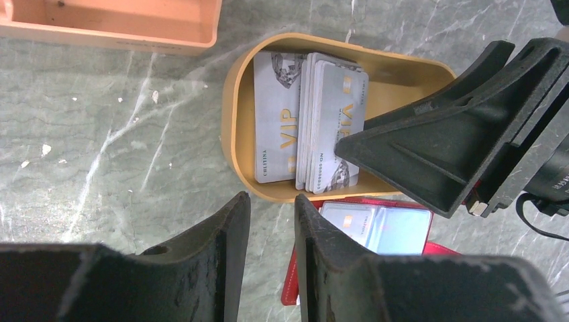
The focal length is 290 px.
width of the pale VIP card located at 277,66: 2.8 centimeters
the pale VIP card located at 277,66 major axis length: 8.3 centimeters
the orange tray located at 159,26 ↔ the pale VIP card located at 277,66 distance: 7.4 centimeters
